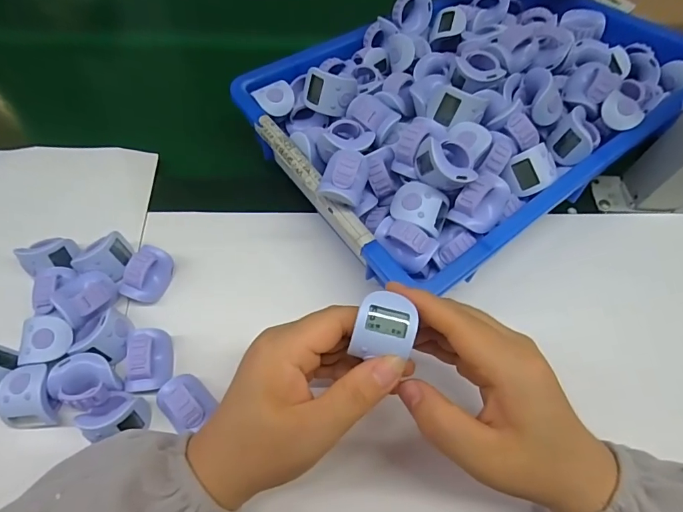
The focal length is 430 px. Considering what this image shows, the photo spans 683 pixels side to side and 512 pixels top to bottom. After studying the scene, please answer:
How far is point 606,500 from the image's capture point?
0.688ft

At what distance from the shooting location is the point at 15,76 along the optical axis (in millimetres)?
1504

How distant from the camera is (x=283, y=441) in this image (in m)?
0.196

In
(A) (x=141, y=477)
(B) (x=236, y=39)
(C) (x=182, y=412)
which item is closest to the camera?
(A) (x=141, y=477)

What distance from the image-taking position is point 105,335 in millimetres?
281

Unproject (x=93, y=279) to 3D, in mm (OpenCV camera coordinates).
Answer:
(-180, 17, 302)

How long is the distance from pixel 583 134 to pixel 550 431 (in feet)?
0.714

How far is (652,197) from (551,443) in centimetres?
27.3

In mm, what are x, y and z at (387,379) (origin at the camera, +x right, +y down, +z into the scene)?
(23, 61, 213)

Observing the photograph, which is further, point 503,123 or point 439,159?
point 503,123

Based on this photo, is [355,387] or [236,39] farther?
[236,39]

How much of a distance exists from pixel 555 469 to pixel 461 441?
0.147 feet

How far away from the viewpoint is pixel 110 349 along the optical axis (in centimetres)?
28.6

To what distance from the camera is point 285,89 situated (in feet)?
1.140

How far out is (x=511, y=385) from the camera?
8.19 inches

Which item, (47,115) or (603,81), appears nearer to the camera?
(603,81)

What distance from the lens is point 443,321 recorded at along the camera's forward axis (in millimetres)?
220

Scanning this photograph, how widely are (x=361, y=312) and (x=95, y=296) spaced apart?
7.69 inches

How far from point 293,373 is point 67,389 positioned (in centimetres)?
16.3

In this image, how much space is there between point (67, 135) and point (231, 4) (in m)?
0.880

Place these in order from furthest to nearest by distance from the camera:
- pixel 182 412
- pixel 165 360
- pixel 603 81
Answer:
pixel 603 81
pixel 165 360
pixel 182 412

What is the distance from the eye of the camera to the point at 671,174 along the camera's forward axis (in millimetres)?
349

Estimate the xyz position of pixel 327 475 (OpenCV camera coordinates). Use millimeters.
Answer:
(-9, 142, 276)
